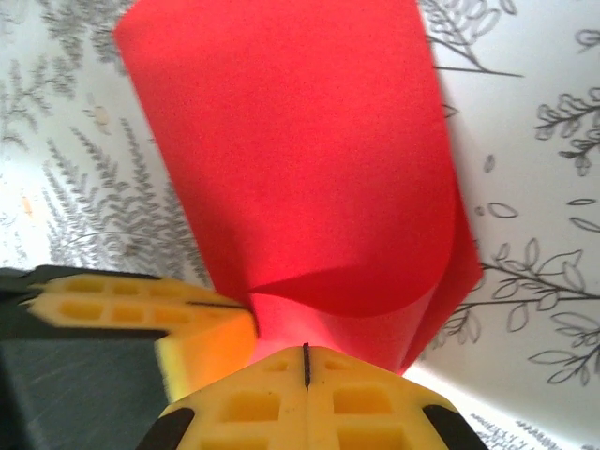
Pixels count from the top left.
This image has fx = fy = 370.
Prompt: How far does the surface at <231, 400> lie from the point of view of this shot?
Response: about 69 mm

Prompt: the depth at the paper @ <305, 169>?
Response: about 96 mm

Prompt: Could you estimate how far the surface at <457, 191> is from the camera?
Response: about 77 mm

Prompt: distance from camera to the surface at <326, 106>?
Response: about 88 mm

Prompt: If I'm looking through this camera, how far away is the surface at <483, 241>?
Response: about 77 mm

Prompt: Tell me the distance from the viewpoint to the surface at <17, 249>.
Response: about 269 mm

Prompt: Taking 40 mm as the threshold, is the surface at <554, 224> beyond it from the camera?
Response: yep

